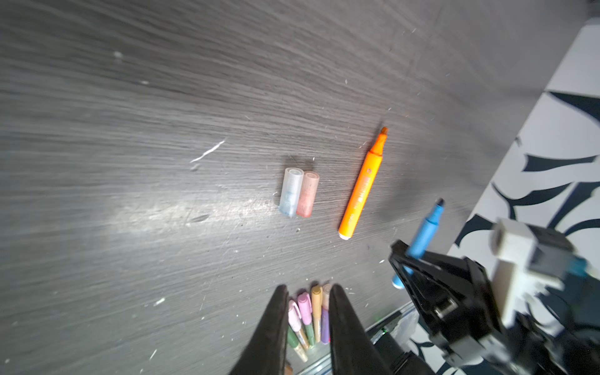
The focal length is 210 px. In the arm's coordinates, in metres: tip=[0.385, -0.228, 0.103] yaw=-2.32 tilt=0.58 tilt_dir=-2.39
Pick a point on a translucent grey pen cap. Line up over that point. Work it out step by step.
Translucent grey pen cap: at (294, 173)
Spot straight below the gripper: (240, 200)
Gap right in the picture ≈ 0.041 m
Gap up in the picture ≈ 0.015 m
Picture right, in the arm's axes = (cos(yaw), sin(yaw)) = (cos(-2.32), sin(-2.32)) = (-0.681, -0.732)
Picture up, in the arm's axes = (-sin(yaw), cos(yaw)) = (0.732, -0.681)
Move = gap right × picture right + gap up × picture up = 0.041 × (-0.681, -0.732) + 0.015 × (0.732, -0.681) = (-0.017, -0.040) m
New position = tip + move = (0.385, -0.228) + (-0.017, -0.040) = (0.368, -0.268) m
Length of the move = √((-0.017)² + (-0.040)²) = 0.043 m
Lined up before the move (within 0.02 m)? 0.043 ≥ 0.02, so no
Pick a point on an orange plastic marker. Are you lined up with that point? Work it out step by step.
Orange plastic marker: at (373, 158)
Spot straight below the gripper: (240, 200)
Gap right in the picture ≈ 0.130 m
Gap up in the picture ≈ 0.007 m
Picture right, in the arm's axes = (cos(yaw), sin(yaw)) = (cos(-2.32), sin(-2.32)) = (-0.681, -0.732)
Picture up, in the arm's axes = (-sin(yaw), cos(yaw)) = (0.732, -0.681)
Move = gap right × picture right + gap up × picture up = 0.130 × (-0.681, -0.732) + 0.007 × (0.732, -0.681) = (-0.083, -0.100) m
New position = tip + move = (0.385, -0.228) + (-0.083, -0.100) = (0.302, -0.328) m
Length of the move = √((-0.083)² + (-0.100)²) = 0.130 m
Lined up (within 0.02 m)? 0.130 ≥ 0.02, so no
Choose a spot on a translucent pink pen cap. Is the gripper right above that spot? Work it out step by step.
Translucent pink pen cap: at (305, 303)
Spot straight below the gripper: (240, 200)
Gap right in the picture ≈ 0.054 m
Gap up in the picture ≈ -0.159 m
Picture right, in the arm's axes = (cos(yaw), sin(yaw)) = (cos(-2.32), sin(-2.32)) = (-0.681, -0.732)
Picture up, in the arm's axes = (-sin(yaw), cos(yaw)) = (0.732, -0.681)
Move = gap right × picture right + gap up × picture up = 0.054 × (-0.681, -0.732) + (-0.159) × (0.732, -0.681) = (-0.153, 0.069) m
New position = tip + move = (0.385, -0.228) + (-0.153, 0.069) = (0.232, -0.159) m
Length of the move = √((-0.153)² + 0.069²) = 0.168 m
Lined up (within 0.02 m)? 0.168 ≥ 0.02, so no
